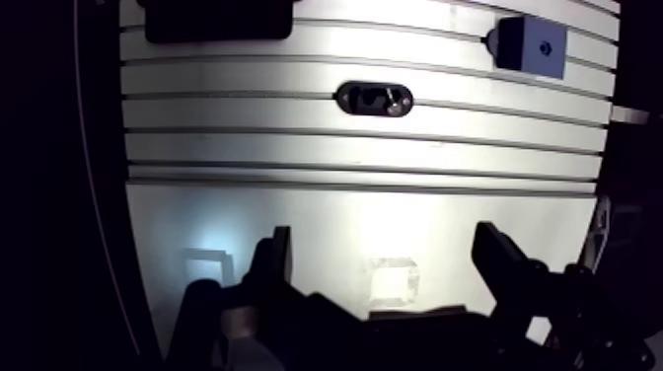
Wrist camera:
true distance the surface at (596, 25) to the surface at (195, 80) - 25.0 inches
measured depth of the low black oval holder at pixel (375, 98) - 19.0 inches
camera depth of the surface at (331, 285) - 23.4 inches
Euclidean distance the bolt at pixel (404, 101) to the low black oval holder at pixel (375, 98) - 1.6 inches
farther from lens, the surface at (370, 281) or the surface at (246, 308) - The surface at (370, 281)
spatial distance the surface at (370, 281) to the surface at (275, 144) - 10.2 inches
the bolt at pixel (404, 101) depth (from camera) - 19.3 inches
